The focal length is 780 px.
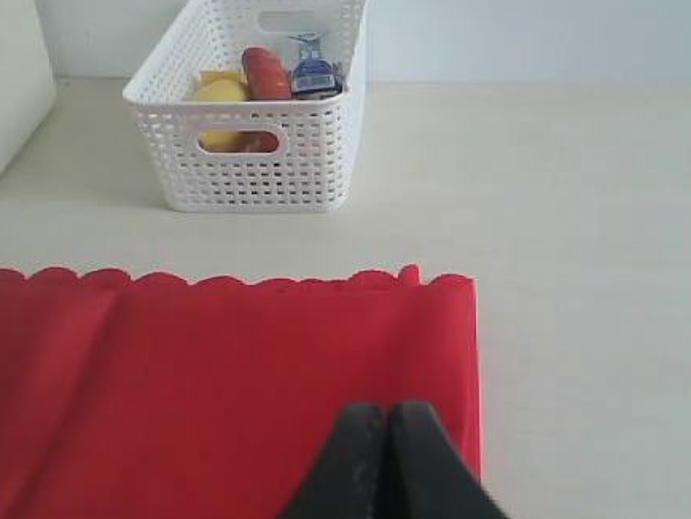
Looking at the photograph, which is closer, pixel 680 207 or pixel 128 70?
pixel 680 207

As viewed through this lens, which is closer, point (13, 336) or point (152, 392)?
point (152, 392)

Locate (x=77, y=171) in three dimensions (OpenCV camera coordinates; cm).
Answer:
(-20.6, -6.8, 61.3)

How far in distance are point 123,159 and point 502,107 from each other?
0.308 m

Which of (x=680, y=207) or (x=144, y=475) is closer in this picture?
(x=144, y=475)

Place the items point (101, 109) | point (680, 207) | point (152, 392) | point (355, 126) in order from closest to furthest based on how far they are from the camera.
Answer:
point (152, 392) → point (680, 207) → point (355, 126) → point (101, 109)

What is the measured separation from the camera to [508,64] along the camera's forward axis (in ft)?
2.179

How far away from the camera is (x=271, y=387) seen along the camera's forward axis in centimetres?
38.2

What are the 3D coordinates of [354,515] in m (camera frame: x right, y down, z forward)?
(0.001, 0.027, 0.085)

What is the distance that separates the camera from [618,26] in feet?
2.054

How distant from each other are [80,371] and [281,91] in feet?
0.822

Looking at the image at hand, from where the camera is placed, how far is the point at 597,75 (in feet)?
2.158

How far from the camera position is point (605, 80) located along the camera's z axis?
659 mm

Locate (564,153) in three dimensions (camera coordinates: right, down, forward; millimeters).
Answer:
(164, -79, 582)

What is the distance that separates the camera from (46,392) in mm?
396

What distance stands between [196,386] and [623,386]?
0.217 metres

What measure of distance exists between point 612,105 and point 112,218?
0.401 meters

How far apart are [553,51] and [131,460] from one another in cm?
47.8

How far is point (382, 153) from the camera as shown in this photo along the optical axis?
602 mm

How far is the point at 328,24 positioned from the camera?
0.662 m

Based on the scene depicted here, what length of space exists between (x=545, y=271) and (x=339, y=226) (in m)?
0.140

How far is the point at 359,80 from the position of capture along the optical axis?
0.591m

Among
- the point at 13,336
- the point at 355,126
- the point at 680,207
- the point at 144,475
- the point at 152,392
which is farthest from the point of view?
the point at 355,126
